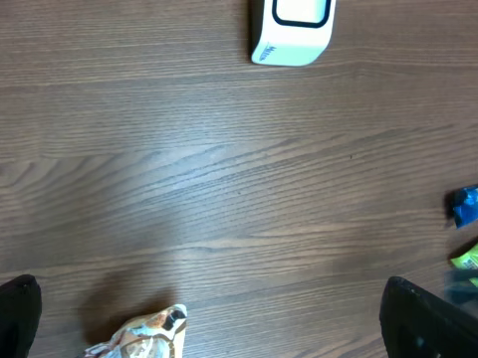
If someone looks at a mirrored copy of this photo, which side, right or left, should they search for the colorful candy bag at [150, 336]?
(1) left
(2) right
2
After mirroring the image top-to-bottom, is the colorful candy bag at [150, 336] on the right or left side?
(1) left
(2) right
1
